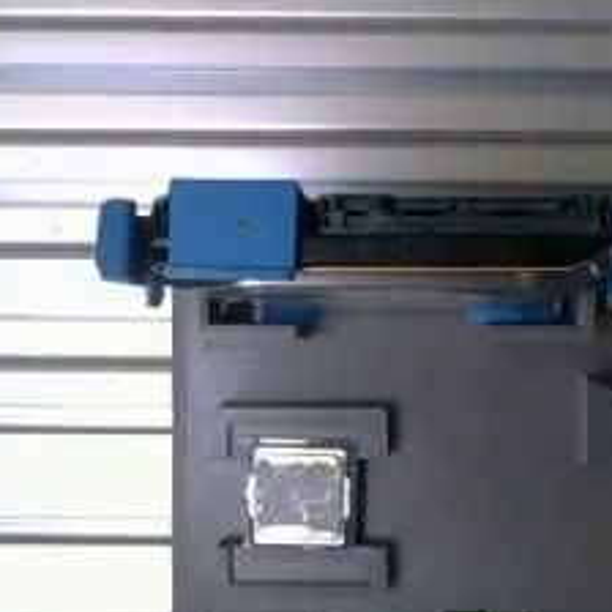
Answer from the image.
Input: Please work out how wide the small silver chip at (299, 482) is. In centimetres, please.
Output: 3.5
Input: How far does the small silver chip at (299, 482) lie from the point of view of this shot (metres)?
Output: 0.360
